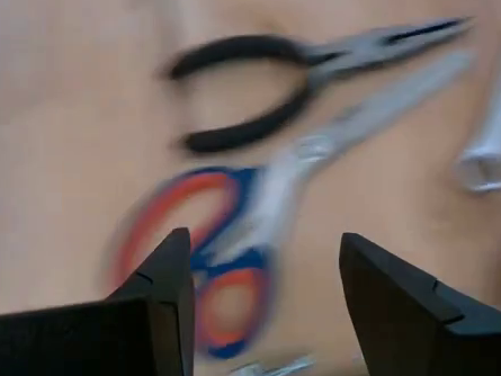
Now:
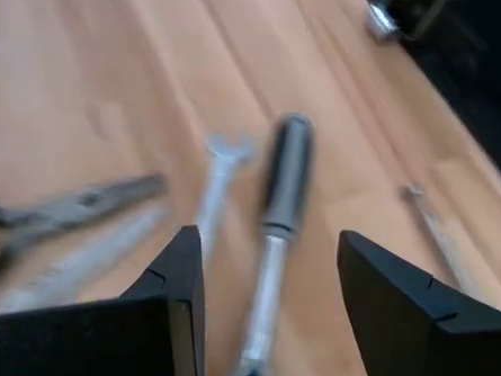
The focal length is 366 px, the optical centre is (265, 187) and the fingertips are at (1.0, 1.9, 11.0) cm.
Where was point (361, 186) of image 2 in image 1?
out of view
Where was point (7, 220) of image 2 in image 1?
[307, 57]
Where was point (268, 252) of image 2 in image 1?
out of view
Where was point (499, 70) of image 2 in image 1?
out of view
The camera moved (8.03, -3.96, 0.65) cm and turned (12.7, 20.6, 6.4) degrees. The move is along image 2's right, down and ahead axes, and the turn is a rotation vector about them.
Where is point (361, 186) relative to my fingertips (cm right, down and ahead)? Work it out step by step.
Same point in image 1: out of view, so can't triangulate
Estimated depth ≈ 23.3 cm
Right of the camera = (x − centre x) × depth ÷ focal length = (361 − 265) × 23.3 ÷ 366 = 6.1 cm
Down from the camera = (y − centre y) × depth ÷ focal length = (186 − 187) × 23.3 ÷ 366 = -0.1 cm
From the fingertips = (right, down, depth) − fingertips = (6.1, -0.1, 23.3) − (1.0, 1.9, 11.0) = (5.1, -2.0, 12.3) cm
Between the fingers? no
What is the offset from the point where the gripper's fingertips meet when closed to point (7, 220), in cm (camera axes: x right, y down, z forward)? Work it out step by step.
Same point in image 1: (307, 57)
Lens distortion: small
Corrected for the turn = (307, 57) rotated by (-12.7, -20.6, -6.4) degrees = (164, 145)
Shift in x = 164 − 7 = 157 px
Pixels from centre = 164 − 265 = -101 px
Depth = (focal length × move right − pixels from centre × move ahead) ÷ shift = (366 × 8.03 − (-101) × 0.65) ÷ 157 = (2938.98 − (-65.65)) ÷ 157 = 3004.63 ÷ 157 = 19.1 cm
Right of the camera ≈ -13.6 cm
Down from the camera ≈ 1.7 cm
From the fingertips = (right, down, depth) − fingertips = (-13.6, 1.7, 19.1) − (1.0, 1.9, 11.0) = (-14.6, -0.2, 8.1) cm
Between the fingers? no
